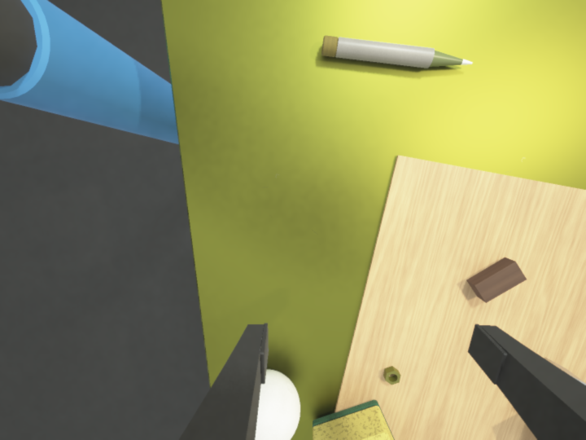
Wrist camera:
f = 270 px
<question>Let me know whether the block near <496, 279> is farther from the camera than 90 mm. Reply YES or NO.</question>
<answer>YES.</answer>
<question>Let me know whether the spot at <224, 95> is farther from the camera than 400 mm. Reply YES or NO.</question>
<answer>NO.</answer>
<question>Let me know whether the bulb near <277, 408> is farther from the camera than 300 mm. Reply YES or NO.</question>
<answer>NO.</answer>
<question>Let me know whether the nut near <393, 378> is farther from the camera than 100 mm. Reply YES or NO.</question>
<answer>YES.</answer>
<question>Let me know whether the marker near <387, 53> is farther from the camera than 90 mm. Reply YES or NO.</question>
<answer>YES.</answer>
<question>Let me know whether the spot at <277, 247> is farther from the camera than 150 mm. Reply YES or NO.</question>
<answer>YES.</answer>
